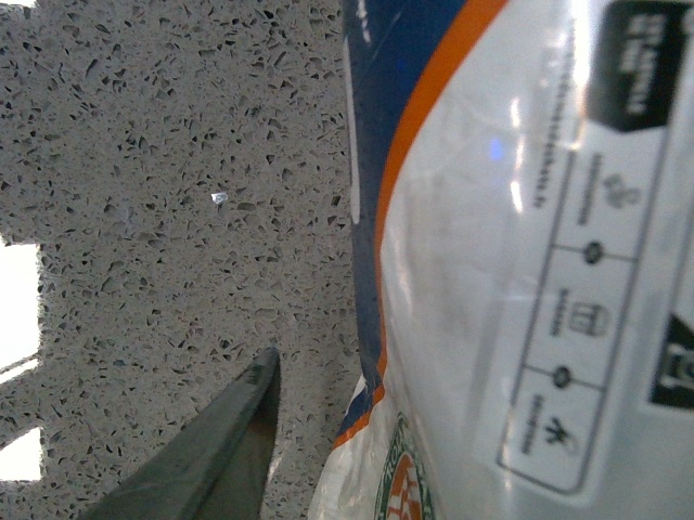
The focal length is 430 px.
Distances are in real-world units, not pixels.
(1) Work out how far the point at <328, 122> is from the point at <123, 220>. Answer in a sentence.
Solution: A straight line from the point at <328, 122> to the point at <123, 220> would be 6.3 centimetres long.
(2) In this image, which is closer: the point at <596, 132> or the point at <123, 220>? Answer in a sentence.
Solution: Comparing the point at <596, 132> with the point at <123, 220>, the nearer to the camera is the point at <596, 132>.
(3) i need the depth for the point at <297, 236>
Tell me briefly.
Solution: The point at <297, 236> is at a depth of 12.6 centimetres.
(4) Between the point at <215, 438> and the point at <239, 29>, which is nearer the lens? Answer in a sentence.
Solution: Comparing how far the point at <239, 29> and the point at <215, 438> are from the camera, the nearer is the point at <215, 438>.
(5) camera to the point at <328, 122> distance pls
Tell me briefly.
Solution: The point at <328, 122> sits 12.3 centimetres from the camera.
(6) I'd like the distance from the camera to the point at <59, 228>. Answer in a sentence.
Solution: The camera sees the point at <59, 228> at a depth of 11.6 centimetres.
